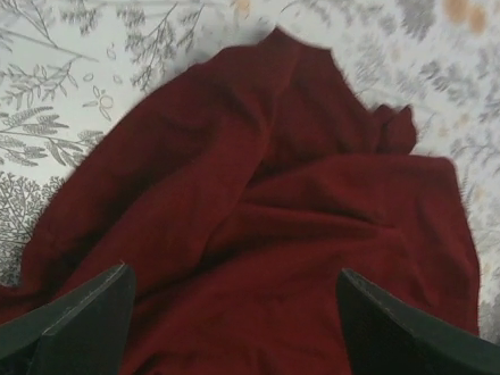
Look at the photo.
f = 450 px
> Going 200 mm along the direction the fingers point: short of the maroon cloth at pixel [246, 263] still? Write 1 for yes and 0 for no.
0
